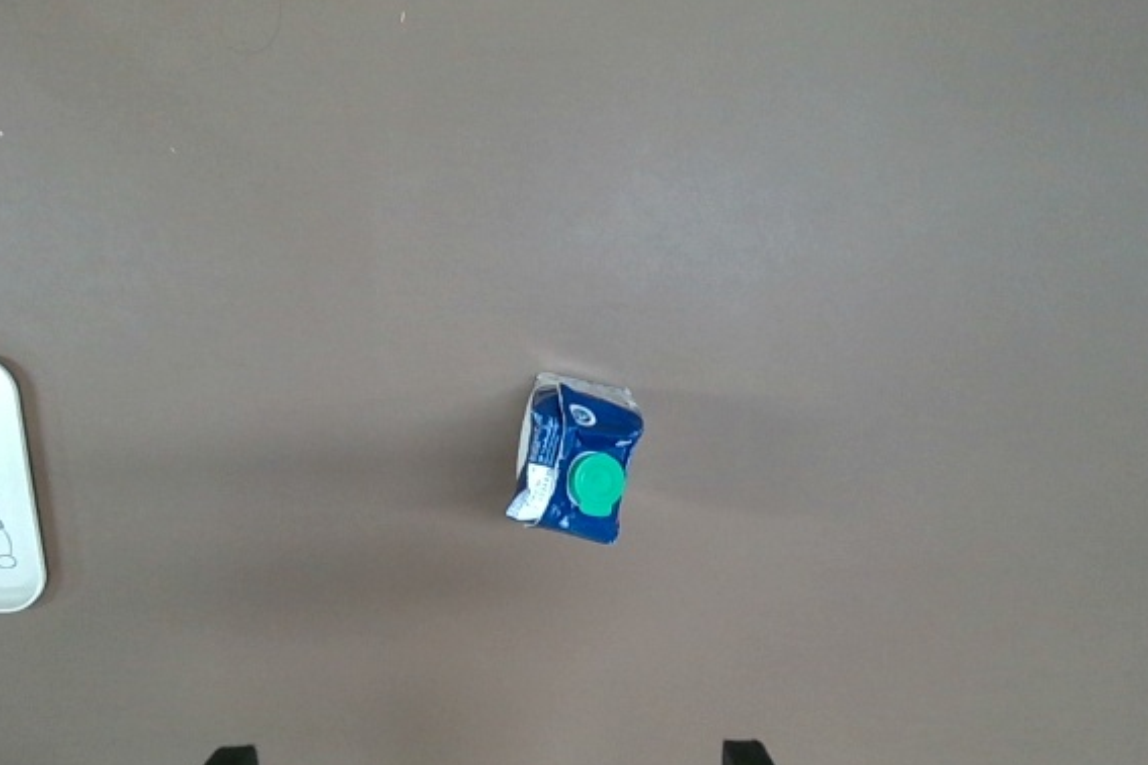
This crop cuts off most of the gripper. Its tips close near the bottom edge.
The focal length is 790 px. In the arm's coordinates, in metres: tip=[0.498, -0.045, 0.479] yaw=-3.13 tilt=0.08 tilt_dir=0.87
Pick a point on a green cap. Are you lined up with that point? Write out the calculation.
Green cap: pixel (594, 486)
Spot straight below the gripper: (545, 488)
Error right in the image: about 0.028 m
Error up in the image: about 0.001 m
Image right, in the arm's axes = (cos(yaw), sin(yaw)) = (cos(-3.13), sin(-3.13)) = (-1.000, -0.012)
Image up, in the arm's axes = (-sin(yaw), cos(yaw)) = (0.012, -1.000)
Move = error right * image right + error up * image up = 0.028 * (-1.000, -0.012) + 0.001 * (0.012, -1.000) = (-0.028, -0.001) m
Goal = tip + move = (0.498, -0.045) + (-0.028, -0.001) = (0.470, -0.046) m
Length of the move = sqrt((-0.028)^2 + (-0.001)^2) = 0.028 m
Lined up (within 0.02 m)? 0.028 >= 0.02, so no
